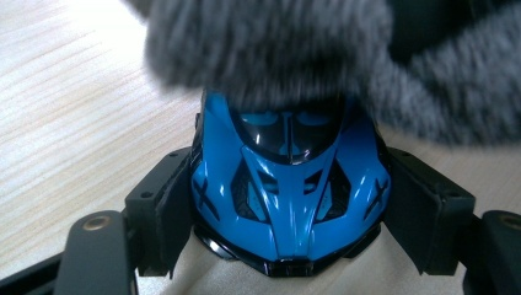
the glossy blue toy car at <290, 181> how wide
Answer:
About 58 millimetres
